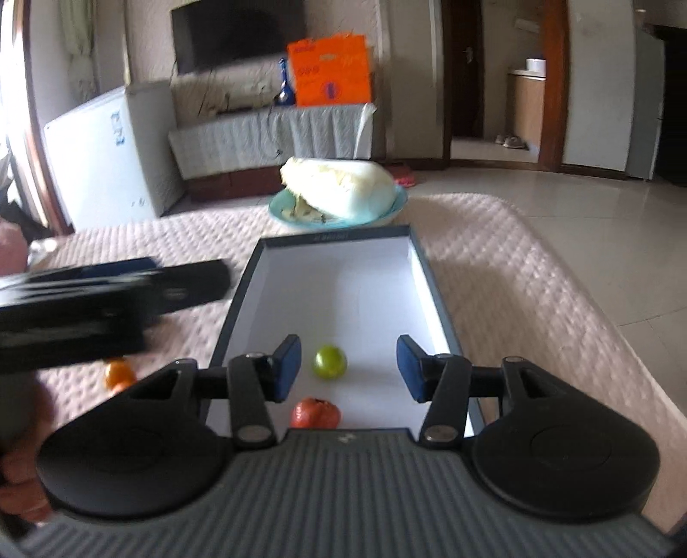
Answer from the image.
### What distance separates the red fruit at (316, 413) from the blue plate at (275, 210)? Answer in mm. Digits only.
341

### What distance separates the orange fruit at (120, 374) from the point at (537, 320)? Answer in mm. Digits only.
385

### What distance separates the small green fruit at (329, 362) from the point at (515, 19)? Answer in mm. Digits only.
3771

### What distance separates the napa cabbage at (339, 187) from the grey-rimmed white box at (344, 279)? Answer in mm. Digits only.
135

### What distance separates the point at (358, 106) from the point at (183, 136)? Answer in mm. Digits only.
1040

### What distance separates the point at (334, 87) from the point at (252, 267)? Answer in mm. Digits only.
1488

